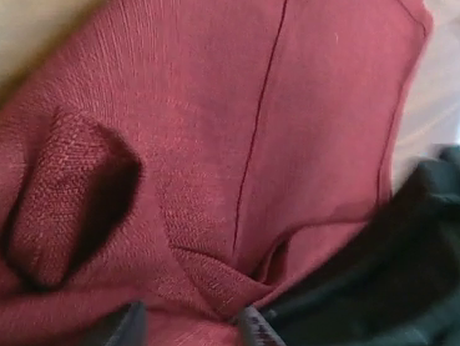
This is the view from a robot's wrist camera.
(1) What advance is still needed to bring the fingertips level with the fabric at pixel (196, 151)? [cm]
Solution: Approximately 6 centimeters.
